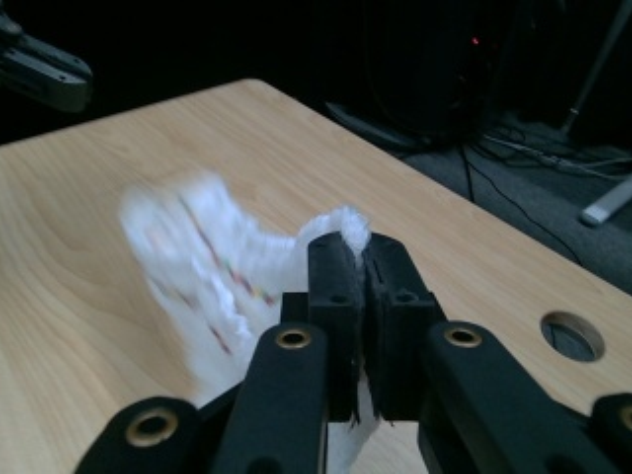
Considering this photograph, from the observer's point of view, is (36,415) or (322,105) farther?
(322,105)

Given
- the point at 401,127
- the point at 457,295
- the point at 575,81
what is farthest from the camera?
the point at 575,81

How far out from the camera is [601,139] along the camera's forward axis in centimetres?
185.3

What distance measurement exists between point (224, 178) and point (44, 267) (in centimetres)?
19.1

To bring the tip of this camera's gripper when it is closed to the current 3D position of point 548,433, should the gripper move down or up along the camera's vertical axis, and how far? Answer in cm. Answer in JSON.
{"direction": "down", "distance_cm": 1.7}

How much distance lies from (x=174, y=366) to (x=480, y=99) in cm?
163.4

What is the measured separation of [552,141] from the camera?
74.54 inches

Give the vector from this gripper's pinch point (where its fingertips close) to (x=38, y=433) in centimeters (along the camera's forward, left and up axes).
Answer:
(15.0, 18.0, -11.4)

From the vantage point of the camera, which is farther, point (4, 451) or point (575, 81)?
point (575, 81)

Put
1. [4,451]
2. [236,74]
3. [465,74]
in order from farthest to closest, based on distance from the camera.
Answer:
[465,74] → [236,74] → [4,451]

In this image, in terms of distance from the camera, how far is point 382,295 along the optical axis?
0.262 feet

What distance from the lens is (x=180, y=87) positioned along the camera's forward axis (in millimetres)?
1246

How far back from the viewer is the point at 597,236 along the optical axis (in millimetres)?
1455

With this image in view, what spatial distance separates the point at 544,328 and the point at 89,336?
35.8 cm

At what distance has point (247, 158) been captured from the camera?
50.1 centimetres

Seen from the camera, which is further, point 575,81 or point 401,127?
point 575,81

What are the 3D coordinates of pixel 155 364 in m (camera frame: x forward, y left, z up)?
(0.302, 0.113, -0.090)

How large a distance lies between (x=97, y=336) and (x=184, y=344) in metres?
0.065

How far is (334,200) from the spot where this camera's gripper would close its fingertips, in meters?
0.344

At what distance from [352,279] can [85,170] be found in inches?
18.29

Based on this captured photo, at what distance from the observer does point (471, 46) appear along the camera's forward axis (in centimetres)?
150.5

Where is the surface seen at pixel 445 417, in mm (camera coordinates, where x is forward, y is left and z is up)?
(68, -21, -29)

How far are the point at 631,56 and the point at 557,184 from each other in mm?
560

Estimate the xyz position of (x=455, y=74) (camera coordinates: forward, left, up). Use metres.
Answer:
(1.539, -0.502, 0.587)

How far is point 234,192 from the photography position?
45.3 centimetres

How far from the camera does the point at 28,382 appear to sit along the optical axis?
28.6 cm

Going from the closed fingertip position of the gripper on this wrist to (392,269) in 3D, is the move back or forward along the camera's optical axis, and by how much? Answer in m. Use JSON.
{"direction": "back", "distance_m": 0.025}
